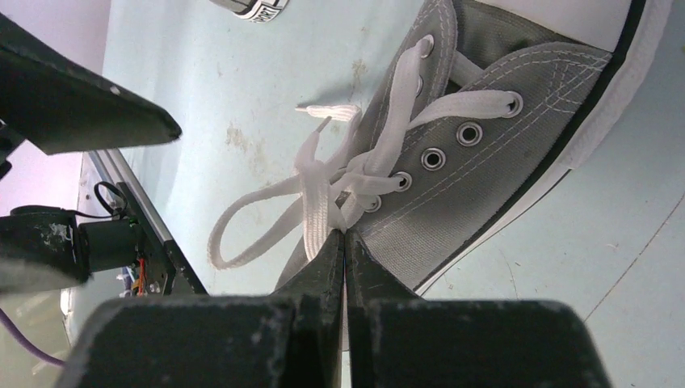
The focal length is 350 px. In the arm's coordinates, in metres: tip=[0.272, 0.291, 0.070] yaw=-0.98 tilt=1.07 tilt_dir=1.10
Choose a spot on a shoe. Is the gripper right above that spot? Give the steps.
Shoe: at (514, 76)
Going straight down, the gripper lands at: (420, 224)
Gap right in the image ≈ 0.063 m
Gap up in the image ≈ 0.059 m
Image right, in the arm's axes = (cos(yaw), sin(yaw)) = (cos(-0.98), sin(-0.98)) = (0.557, -0.830)
Image up, in the arm's axes = (-sin(yaw), cos(yaw)) = (0.830, 0.557)
Move = gap right × image right + gap up × image up = 0.063 × (0.557, -0.830) + 0.059 × (0.830, 0.557) = (0.084, -0.019) m
New position = tip + move = (0.272, 0.291) + (0.084, -0.019) = (0.356, 0.272) m
Length of the move = √(0.084² + (-0.019)²) = 0.086 m
Lined up (within 0.02 m)? 0.086 ≥ 0.02, so no
